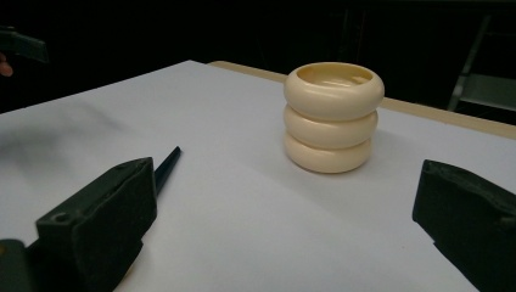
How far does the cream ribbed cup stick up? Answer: 98 millimetres.
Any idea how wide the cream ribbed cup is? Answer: 95 millimetres.
